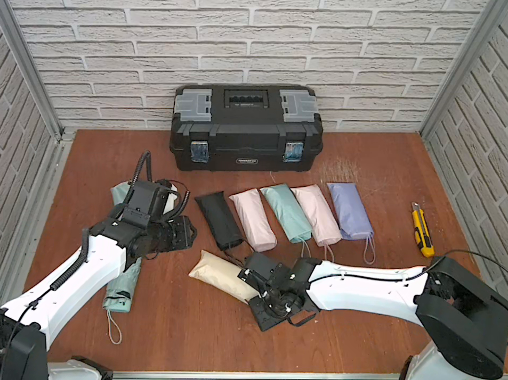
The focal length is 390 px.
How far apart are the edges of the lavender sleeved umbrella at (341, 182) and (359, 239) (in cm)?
17.1
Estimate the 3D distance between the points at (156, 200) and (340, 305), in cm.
34.4
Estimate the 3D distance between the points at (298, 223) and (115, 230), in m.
0.522
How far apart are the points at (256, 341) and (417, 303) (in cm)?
45.0
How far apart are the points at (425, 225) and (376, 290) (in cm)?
57.5
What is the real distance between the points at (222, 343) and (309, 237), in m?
0.337
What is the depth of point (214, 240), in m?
0.980
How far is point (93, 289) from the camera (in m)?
0.534
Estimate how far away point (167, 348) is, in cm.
82.2
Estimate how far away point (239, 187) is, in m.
1.096
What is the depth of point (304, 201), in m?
1.032
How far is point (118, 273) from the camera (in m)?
0.586
